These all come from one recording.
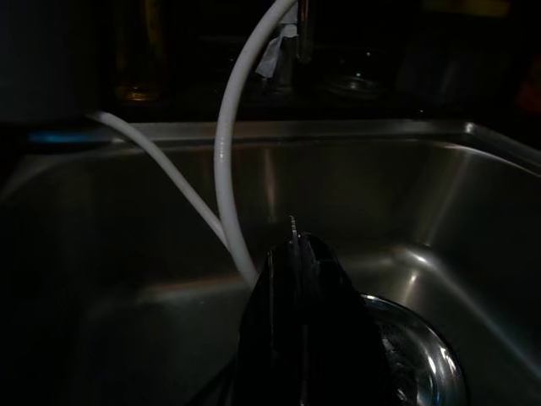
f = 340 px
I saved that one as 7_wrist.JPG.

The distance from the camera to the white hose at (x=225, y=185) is 215 mm.
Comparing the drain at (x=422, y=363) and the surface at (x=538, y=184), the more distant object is the surface at (x=538, y=184).
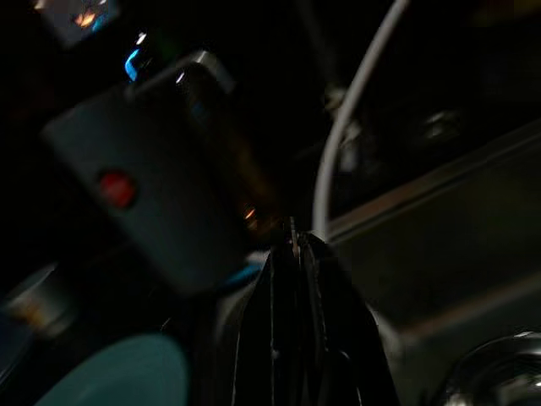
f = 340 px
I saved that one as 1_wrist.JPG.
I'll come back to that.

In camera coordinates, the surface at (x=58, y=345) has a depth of 468 mm.
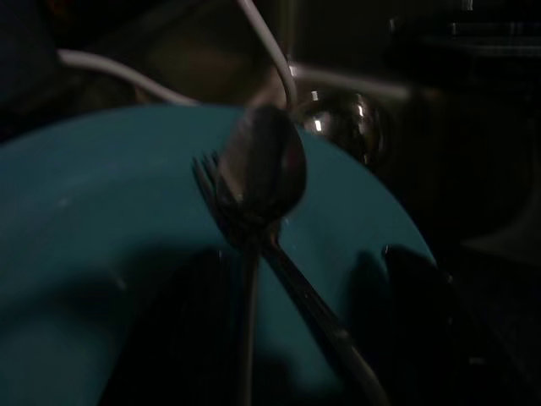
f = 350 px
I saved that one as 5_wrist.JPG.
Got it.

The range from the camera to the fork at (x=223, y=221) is 135 mm.
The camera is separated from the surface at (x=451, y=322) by 72 mm.
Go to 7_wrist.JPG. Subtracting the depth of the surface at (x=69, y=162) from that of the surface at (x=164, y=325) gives 69 mm.
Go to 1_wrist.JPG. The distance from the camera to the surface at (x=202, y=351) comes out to 357 mm.
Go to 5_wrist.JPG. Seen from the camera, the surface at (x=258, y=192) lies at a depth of 132 mm.
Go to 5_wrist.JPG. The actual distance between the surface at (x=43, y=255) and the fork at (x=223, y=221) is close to 72 mm.
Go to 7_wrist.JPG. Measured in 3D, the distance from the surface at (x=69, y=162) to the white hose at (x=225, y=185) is 172 mm.
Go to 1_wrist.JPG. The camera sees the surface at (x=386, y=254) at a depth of 427 mm.
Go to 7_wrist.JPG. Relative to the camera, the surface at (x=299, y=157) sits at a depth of 385 mm.
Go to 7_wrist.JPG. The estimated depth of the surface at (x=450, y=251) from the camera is 444 mm.
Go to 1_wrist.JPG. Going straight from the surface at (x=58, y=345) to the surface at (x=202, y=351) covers 254 mm.
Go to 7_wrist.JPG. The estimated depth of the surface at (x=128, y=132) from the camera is 314 mm.
